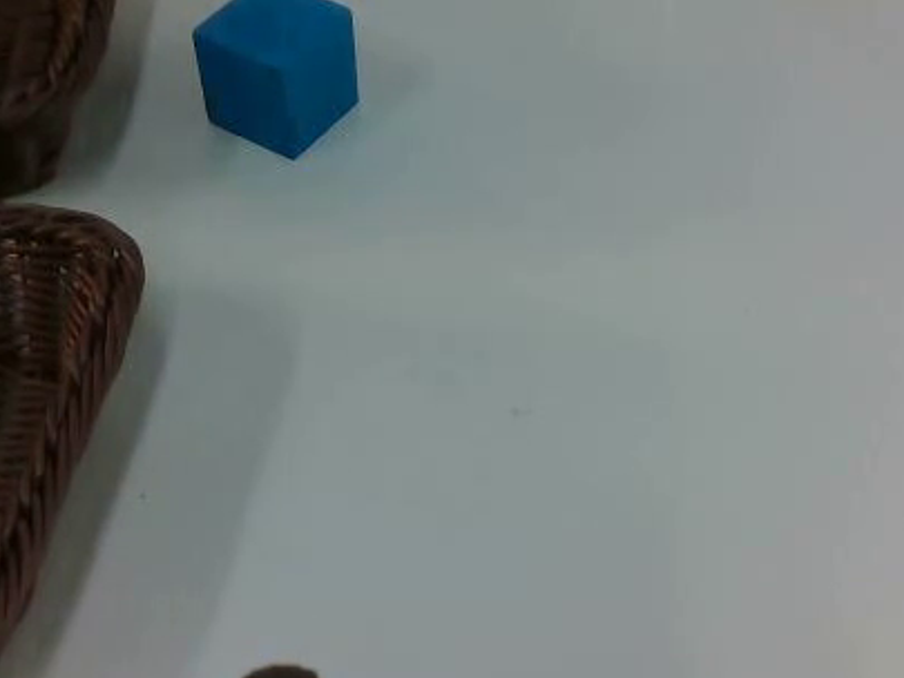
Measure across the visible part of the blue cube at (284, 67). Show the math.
Physical size ≈ 7.9 cm
Edge pixels: (195, 29), (359, 100)
Size in the image = √((359 - 195)² + (100 - 29)²) = 179 px
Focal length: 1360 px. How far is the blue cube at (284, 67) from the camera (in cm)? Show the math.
Depth = focal length · physical size / size in the image = 1360 · 7.9 / 179 = 60.0 cm
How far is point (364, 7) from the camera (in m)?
0.656
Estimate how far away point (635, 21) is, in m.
0.637
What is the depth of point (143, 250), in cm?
55.5
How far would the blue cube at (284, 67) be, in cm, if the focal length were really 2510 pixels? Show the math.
Depth = focal length · physical size / size in the image = 2510 · 7.9 / 179 = 110.8 cm
